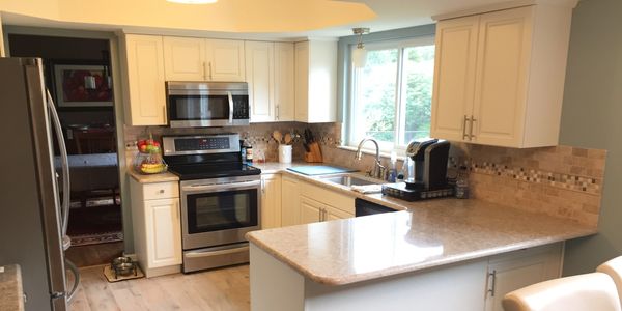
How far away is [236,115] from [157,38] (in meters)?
0.96

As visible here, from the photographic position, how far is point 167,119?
3984 millimetres

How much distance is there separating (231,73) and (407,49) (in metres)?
1.63

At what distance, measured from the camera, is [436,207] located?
276 centimetres

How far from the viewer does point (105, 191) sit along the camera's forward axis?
6078mm

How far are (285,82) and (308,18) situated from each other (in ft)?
2.74

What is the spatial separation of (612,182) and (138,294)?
3292 mm

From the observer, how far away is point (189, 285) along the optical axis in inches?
147

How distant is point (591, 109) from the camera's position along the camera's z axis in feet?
7.71

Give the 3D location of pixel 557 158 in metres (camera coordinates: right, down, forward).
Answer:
(1.38, 0.01, 2.52)

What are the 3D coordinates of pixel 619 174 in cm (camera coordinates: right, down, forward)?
(153, 10, 224)

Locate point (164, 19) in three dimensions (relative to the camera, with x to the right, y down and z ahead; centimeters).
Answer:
(-119, -110, 365)

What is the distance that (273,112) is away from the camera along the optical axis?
451 centimetres

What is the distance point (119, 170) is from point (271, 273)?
253cm

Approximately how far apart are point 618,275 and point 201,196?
3.09 m

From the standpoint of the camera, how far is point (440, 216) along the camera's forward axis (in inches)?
102

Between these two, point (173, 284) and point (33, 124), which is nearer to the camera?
point (33, 124)

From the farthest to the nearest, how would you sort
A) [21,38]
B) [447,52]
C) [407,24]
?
[21,38] → [407,24] → [447,52]

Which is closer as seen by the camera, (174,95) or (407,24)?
(407,24)

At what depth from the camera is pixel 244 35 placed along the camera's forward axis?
4102 millimetres

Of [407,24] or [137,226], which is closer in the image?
[407,24]

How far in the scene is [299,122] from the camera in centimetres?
494

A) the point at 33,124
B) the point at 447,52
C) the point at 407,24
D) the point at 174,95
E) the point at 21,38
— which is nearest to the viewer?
the point at 33,124
